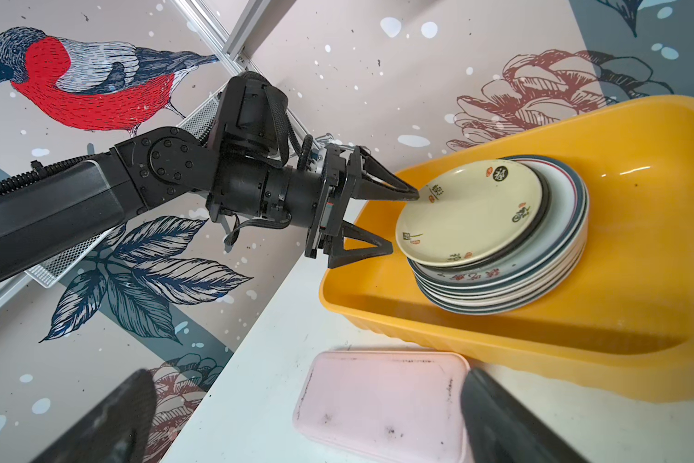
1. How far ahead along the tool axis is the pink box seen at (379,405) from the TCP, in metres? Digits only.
0.122
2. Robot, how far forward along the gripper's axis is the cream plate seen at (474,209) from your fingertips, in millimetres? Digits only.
247
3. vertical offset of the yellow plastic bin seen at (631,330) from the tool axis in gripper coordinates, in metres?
down by 0.093
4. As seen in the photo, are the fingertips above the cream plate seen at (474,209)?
no
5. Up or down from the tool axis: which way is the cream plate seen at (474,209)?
down
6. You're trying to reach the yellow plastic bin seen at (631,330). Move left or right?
right
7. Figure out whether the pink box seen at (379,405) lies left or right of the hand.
right
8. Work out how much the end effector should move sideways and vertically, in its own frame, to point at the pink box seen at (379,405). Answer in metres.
right by 0.070 and down by 0.205
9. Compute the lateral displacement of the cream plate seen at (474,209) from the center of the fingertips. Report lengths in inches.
right by 7.5
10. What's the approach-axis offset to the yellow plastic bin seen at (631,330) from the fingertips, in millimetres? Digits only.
101
